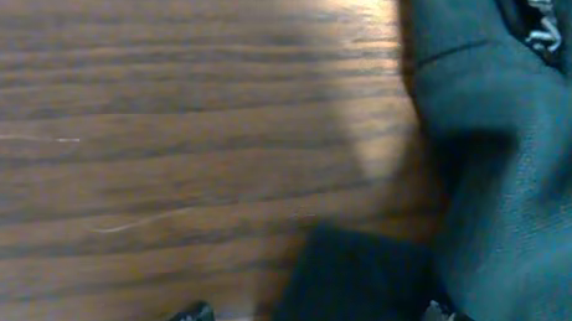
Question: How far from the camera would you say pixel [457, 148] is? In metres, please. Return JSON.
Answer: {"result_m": 0.107}

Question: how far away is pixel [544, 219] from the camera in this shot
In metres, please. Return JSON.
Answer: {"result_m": 0.098}

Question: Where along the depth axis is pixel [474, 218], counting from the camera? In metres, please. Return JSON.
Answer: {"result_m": 0.097}

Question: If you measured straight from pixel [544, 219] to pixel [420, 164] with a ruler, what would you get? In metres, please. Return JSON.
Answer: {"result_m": 0.035}

